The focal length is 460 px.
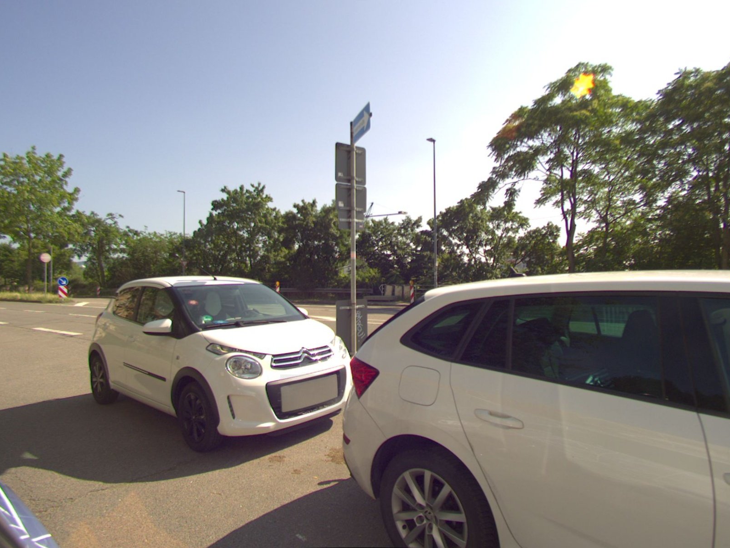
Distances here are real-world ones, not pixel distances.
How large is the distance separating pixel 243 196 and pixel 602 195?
30553mm

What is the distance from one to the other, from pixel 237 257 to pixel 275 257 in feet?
23.3

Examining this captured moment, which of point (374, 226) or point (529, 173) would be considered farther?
point (374, 226)

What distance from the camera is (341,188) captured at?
19.1 ft

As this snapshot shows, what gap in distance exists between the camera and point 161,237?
170 feet

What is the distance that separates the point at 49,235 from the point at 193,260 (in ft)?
49.4

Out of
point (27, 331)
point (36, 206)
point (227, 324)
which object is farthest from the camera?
point (36, 206)

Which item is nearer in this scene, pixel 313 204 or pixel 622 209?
pixel 622 209

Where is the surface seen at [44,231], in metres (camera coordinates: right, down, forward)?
(-24.24, -3.10, 34.39)

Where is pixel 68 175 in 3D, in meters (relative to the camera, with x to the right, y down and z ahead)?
(-22.78, -7.35, 34.88)

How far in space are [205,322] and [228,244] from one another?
38.7 meters

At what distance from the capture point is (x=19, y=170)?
3316 centimetres

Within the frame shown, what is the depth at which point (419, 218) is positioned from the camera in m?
33.5

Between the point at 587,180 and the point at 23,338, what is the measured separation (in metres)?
32.0

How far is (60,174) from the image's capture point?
3627cm

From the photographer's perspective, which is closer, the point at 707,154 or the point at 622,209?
the point at 707,154

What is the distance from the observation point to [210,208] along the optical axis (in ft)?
142

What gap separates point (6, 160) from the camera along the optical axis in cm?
3282

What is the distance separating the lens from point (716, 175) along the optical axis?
79.6 ft

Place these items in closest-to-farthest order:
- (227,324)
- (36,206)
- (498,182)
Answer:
(227,324), (498,182), (36,206)

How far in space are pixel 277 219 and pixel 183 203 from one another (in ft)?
32.4

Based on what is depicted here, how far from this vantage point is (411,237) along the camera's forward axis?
113ft

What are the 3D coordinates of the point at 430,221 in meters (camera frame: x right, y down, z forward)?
(4.95, -3.83, 34.18)
